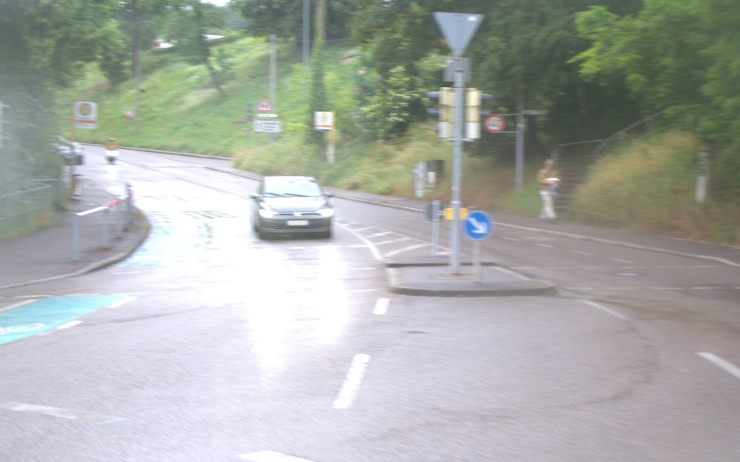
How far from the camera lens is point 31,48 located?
103 ft

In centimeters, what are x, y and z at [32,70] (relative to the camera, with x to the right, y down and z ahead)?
(-799, -378, 3179)

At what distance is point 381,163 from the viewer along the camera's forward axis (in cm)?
5754

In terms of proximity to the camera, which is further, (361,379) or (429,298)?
(429,298)

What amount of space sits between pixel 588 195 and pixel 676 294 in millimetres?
18855

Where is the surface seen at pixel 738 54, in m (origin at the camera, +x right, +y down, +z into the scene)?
(7.44, -3.54, 27.13)

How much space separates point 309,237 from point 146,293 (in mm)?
10899

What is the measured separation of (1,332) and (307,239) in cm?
1524

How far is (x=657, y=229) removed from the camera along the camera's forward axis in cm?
3305

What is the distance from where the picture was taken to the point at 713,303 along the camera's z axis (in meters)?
17.7

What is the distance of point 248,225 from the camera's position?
3418 cm

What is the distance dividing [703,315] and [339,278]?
7147mm

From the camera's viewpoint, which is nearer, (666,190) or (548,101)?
(666,190)

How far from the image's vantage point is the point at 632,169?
35.4 metres

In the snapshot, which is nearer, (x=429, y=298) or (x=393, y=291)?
(x=429, y=298)

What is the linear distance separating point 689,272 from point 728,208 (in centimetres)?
862

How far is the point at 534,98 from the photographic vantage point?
4643 cm

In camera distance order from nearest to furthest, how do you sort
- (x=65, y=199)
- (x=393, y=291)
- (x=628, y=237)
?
(x=393, y=291)
(x=628, y=237)
(x=65, y=199)

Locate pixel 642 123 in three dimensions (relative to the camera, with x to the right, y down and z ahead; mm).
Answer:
(9275, -3657, 45799)

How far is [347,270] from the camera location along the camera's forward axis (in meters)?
23.1

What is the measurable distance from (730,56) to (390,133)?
3500 cm

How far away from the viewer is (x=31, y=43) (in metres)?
31.5

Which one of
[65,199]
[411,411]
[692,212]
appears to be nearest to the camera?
[411,411]
